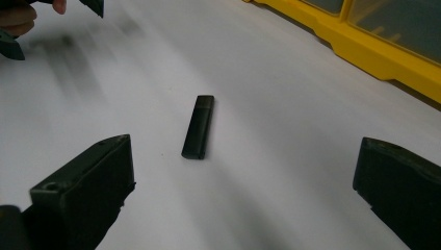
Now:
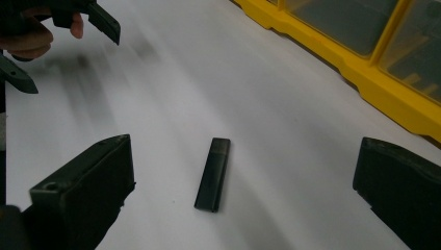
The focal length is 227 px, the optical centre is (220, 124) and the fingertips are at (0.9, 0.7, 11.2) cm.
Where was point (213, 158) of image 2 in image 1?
[198, 112]
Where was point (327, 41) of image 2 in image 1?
[301, 4]
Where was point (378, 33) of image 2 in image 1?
out of view
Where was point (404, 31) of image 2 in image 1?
out of view
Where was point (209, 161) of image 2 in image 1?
[194, 115]
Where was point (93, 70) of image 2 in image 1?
[78, 48]
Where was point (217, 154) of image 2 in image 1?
[202, 109]
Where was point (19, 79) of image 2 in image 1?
[5, 42]
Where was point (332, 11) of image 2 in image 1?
out of view
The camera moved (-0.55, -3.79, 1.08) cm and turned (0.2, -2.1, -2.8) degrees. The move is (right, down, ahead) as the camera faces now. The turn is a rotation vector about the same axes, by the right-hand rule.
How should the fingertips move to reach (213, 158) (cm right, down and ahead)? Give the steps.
Same point in image 1: (198, 112)
Lens distortion: small
Without the rotation = (198, 112) rotated by (-0.2, 2.1, 2.8) degrees = (207, 112)
Disparity in y = 112 - 158 = -46 px
Pixels from centre = 112 - 124 = -12 px
Depth = (focal length * move down - pixels from centre * move ahead) / disparity = (227 * (-3.79) - (-12) * 1.08) / (-46) = (-860.33 - (-12.96)) / (-46) = -847.37 / (-46) = 18.4 cm
Right of the camera = (x - centre x) * depth / focal length = (213 - 220) * 18.4 / 227 = -0.6 cm
Down from the camera = (y - centre y) * depth / focal length = (158 - 124) * 18.4 / 227 = 2.8 cm
Offset = (right, down, depth) - fingertips = (-0.6, 2.8, 18.4) - (0.9, 0.7, 11.2) = (-1.5, 2.1, 7.2) cm
If I closed now, would that point be between the fingertips? no
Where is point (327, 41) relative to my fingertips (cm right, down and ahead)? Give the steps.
Same point in image 1: (301, 4)
Lens distortion: small
Without the rotation = (301, 4) rotated by (-0.2, 2.1, 2.8) degrees = (316, 8)
Disparity in y = 8 - 41 = -33 px
Pixels from centre = 8 - 124 = -116 px
Depth = (focal length * move down - pixels from centre * move ahead) / disparity = (227 * (-3.79) - (-116) * 1.08) / (-33) = (-860.33 - (-125.28)) / (-33) = -735.05 / (-33) = 22.3 cm
Right of the camera: about 10.6 cm
Down from the camera: about -8.3 cm
Offset = (right, down, depth) - fingertips = (10.6, -8.3, 22.3) - (0.9, 0.7, 11.2) = (9.7, -9.0, 11.1) cm
If I closed now, would that point be between the fingertips? no
